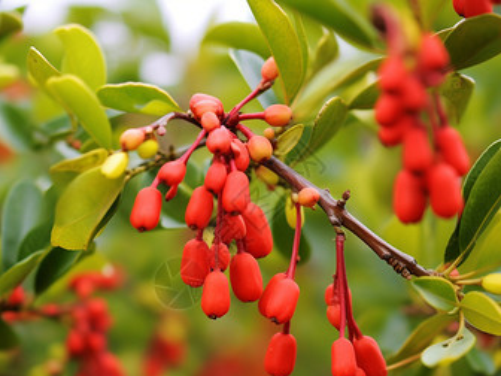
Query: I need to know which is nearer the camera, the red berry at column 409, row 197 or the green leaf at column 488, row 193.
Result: red berry
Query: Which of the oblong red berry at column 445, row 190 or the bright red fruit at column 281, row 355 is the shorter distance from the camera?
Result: oblong red berry
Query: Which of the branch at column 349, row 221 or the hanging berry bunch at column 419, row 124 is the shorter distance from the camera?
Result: hanging berry bunch
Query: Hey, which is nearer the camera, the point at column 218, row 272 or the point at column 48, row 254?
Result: point at column 218, row 272
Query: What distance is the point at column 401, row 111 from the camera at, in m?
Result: 0.190
